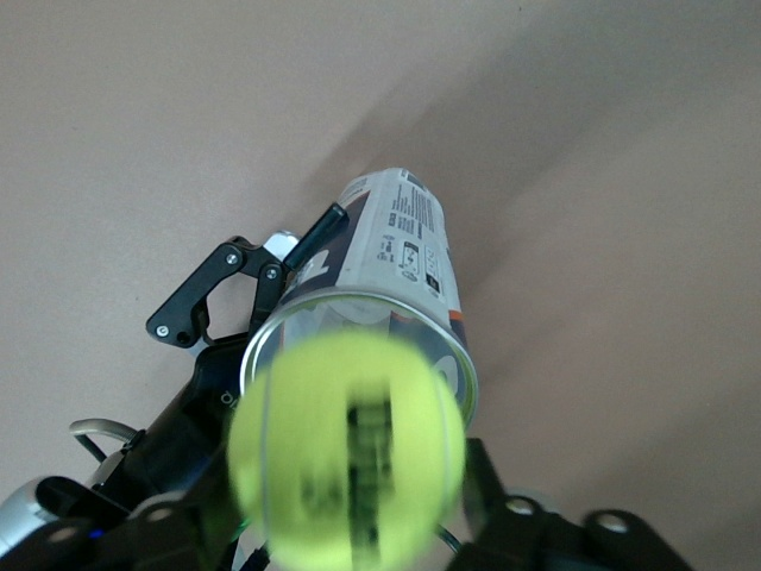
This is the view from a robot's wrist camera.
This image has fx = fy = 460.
How far would my fingertips travel in a straight line to get to the yellow-green tennis ball @ 348,459? Roughly is fine.
Answer: 6 centimetres.
